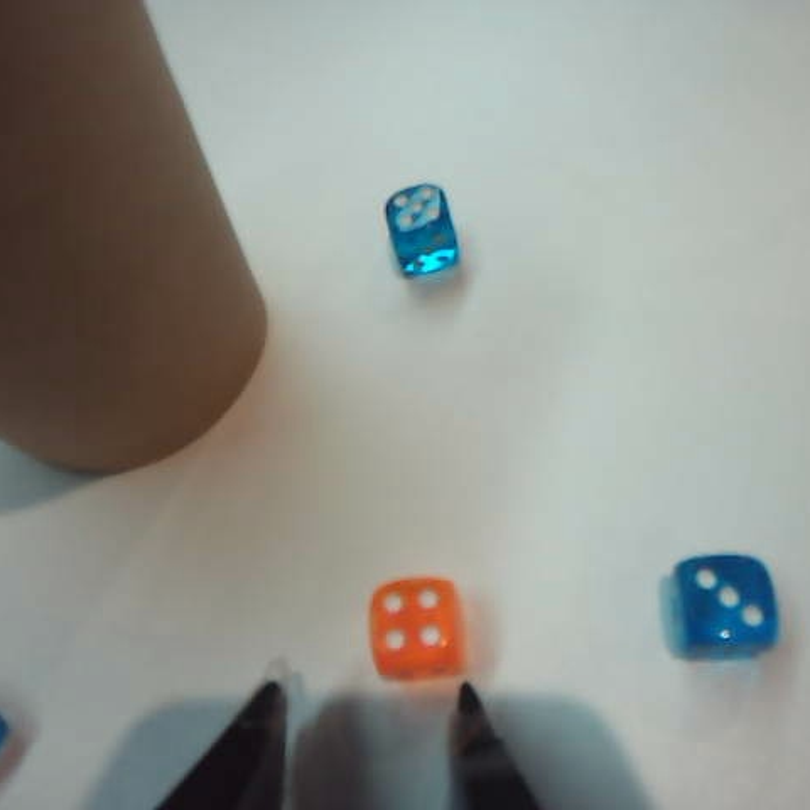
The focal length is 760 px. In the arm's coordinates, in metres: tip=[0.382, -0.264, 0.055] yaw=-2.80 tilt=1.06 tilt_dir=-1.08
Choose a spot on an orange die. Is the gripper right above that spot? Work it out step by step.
Orange die: pixel (419, 630)
Spot straight below the gripper: (401, 732)
Gap right in the image: about 0.005 m
Gap up in the image: about 0.011 m
Image right, in the arm's axes = (cos(yaw), sin(yaw)) = (cos(-2.80), sin(-2.80)) = (-0.942, -0.335)
Image up, in the arm's axes = (-sin(yaw), cos(yaw)) = (0.335, -0.942)
Move = gap right * image right + gap up * image up = 0.005 * (-0.942, -0.335) + 0.011 * (0.335, -0.942) = (-0.001, -0.012) m
Goal = tip + move = (0.382, -0.264) + (-0.001, -0.012) = (0.381, -0.276) m
Length of the move = sqrt((-0.001)^2 + (-0.012)^2) = 0.012 m
Lined up (within 0.02 m)? 0.012 < 0.02, so yes
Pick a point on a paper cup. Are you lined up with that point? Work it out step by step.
Paper cup: pixel (48, 237)
Spot straight below the gripper: (401, 732)
Gap right in the image: about -0.028 m
Gap up in the image: about 0.045 m
Image right, in the arm's axes = (cos(yaw), sin(yaw)) = (cos(-2.80), sin(-2.80)) = (-0.942, -0.335)
Image up, in the arm's axes = (-sin(yaw), cos(yaw)) = (0.335, -0.942)
Move = gap right * image right + gap up * image up = -0.028 * (-0.942, -0.335) + 0.045 * (0.335, -0.942) = (0.041, -0.033) m
Goal = tip + move = (0.382, -0.264) + (0.041, -0.033) = (0.423, -0.297) m
Length of the move = sqrt(0.041^2 + (-0.033)^2) = 0.053 m
Lined up (within 0.02 m)? 0.053 >= 0.02, so no
